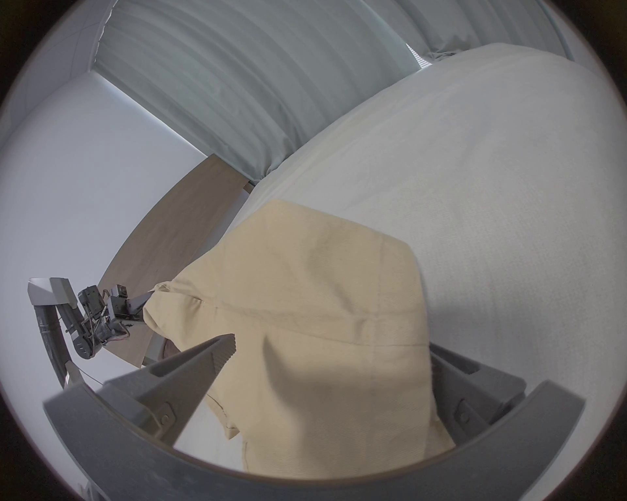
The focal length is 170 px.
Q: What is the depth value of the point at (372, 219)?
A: Estimated at 0.171 m.
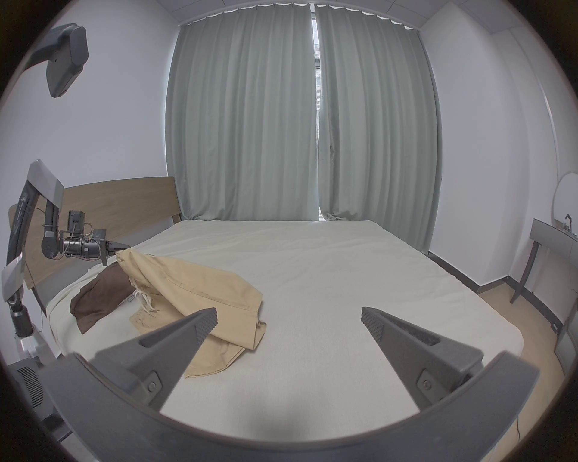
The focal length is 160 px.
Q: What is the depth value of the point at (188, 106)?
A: Estimated at 1.093 m.
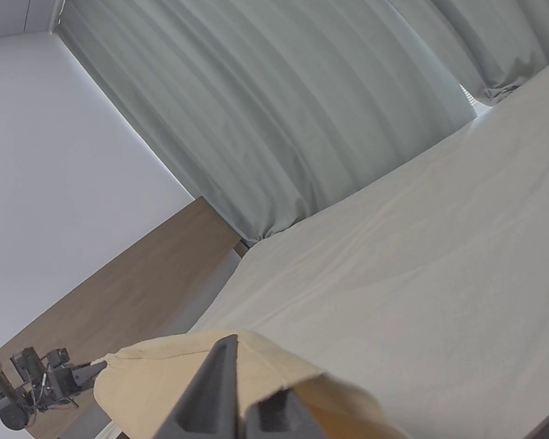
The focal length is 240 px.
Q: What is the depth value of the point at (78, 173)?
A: Estimated at 1.080 m.
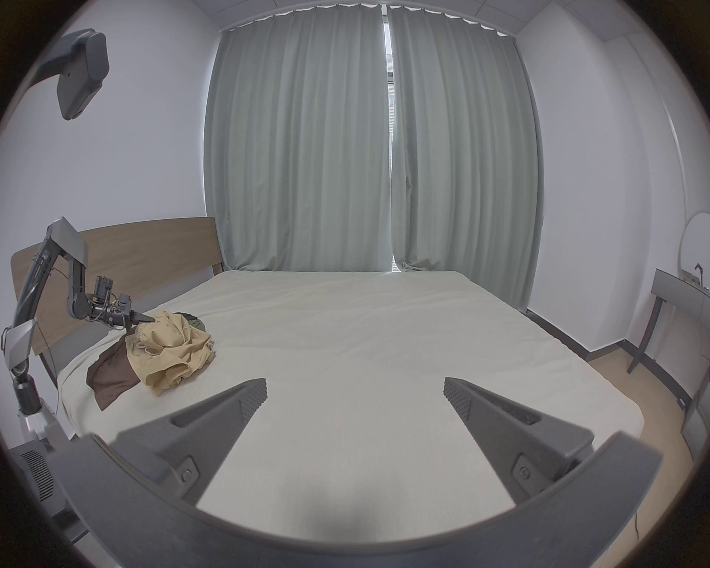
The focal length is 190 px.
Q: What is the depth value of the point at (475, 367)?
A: Estimated at 0.454 m.
